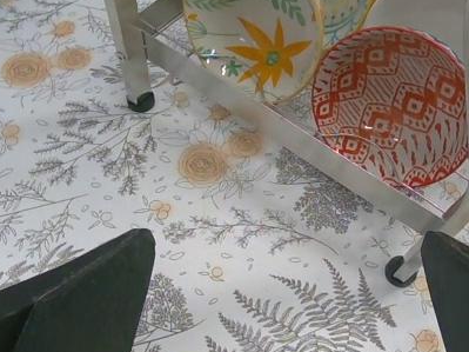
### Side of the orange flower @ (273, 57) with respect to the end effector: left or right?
left

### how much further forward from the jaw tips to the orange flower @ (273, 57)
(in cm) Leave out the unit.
24.0

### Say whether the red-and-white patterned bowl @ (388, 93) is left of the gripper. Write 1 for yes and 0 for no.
0

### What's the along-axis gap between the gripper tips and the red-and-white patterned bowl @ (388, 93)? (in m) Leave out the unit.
0.193

